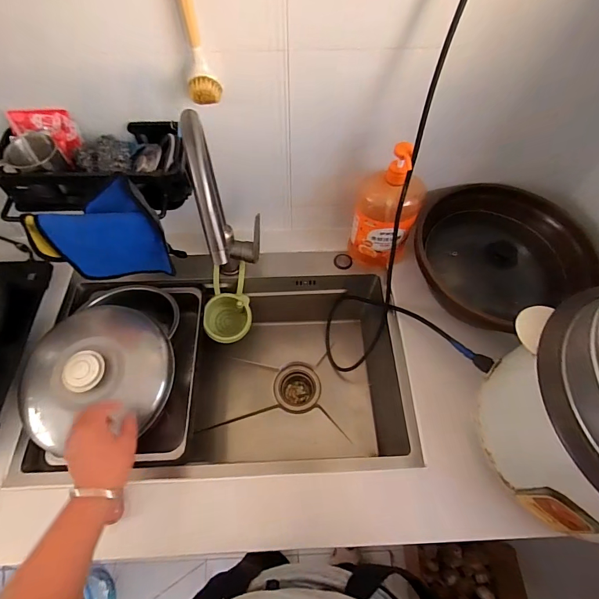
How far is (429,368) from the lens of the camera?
64.5 cm

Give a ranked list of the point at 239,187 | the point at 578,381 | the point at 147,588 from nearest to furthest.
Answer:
the point at 578,381, the point at 239,187, the point at 147,588

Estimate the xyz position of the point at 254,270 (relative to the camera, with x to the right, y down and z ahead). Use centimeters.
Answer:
(-11.2, -7.2, 89.4)

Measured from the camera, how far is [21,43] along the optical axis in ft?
1.58

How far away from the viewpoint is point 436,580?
3.616ft

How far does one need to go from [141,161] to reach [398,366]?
56.2cm

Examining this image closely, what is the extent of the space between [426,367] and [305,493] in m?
0.32

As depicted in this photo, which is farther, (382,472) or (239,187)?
(239,187)

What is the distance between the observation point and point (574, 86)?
692mm

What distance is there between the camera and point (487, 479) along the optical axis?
54.9 centimetres

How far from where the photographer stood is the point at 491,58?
2.610 ft

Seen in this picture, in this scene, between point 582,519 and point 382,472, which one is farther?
point 382,472

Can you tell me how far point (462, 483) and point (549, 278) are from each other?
0.42 m

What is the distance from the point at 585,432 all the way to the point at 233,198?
26.48 inches

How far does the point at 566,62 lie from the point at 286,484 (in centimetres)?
96.5

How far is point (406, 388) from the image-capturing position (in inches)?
25.56

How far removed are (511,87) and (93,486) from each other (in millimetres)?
1055

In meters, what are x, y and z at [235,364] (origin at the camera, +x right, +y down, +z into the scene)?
(-0.177, 0.181, 0.997)

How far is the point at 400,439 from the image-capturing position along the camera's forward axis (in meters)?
0.64

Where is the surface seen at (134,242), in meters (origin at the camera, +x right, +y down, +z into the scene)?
(-0.264, -0.091, 0.574)

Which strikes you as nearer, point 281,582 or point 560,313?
point 281,582

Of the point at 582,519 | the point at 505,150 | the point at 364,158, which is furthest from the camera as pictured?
the point at 505,150

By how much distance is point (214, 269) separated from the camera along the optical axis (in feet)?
2.49
